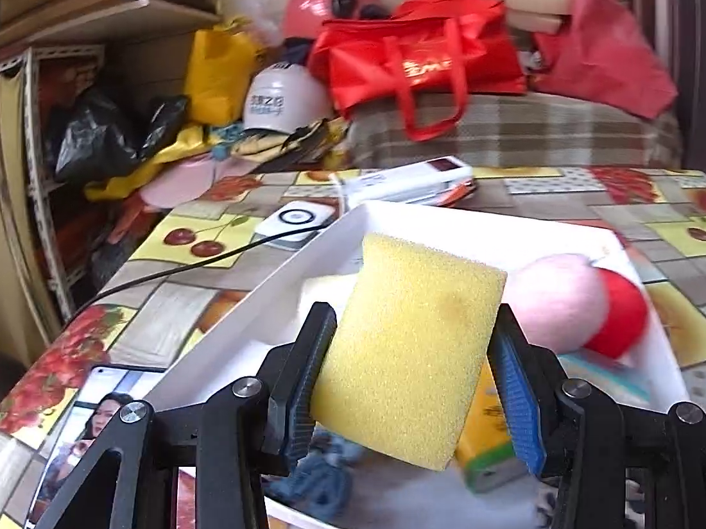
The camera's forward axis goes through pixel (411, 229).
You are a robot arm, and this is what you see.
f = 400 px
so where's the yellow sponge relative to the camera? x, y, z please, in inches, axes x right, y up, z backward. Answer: (0.0, -1.3, -3.6)
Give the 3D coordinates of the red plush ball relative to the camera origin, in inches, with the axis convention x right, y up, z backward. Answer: (5.0, -2.4, -8.1)
